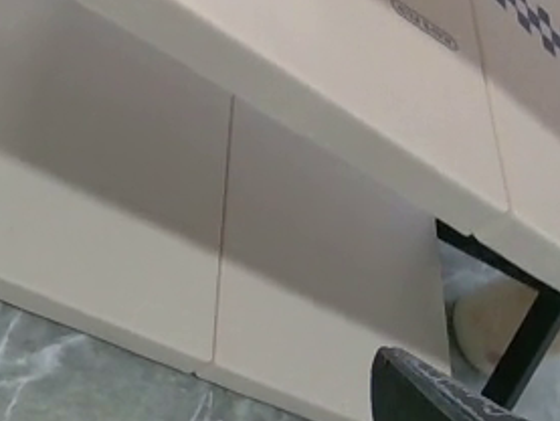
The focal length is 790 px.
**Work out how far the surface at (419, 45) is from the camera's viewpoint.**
14.3in

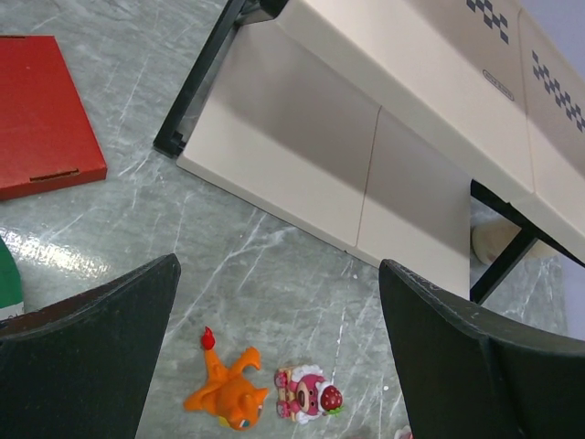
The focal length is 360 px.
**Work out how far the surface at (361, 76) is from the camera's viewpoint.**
8.5in

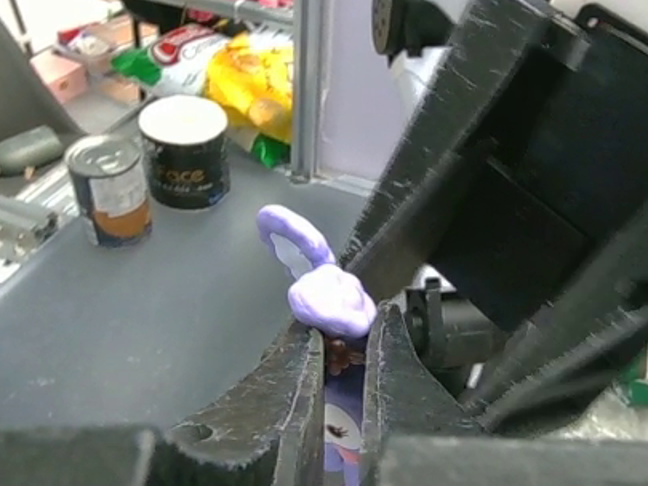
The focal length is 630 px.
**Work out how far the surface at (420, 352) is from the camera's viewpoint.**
19.9in

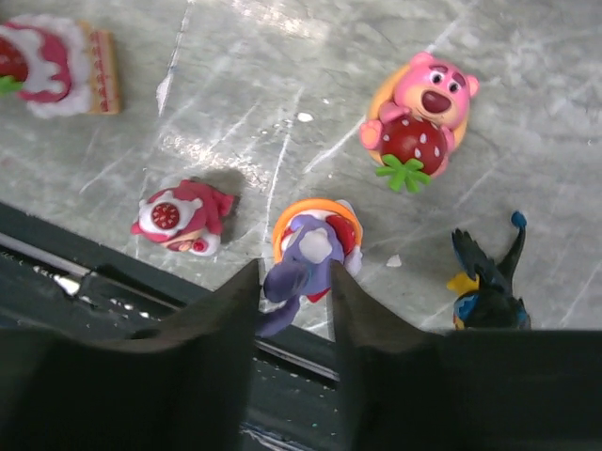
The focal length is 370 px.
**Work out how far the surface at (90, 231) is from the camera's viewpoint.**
10.1in

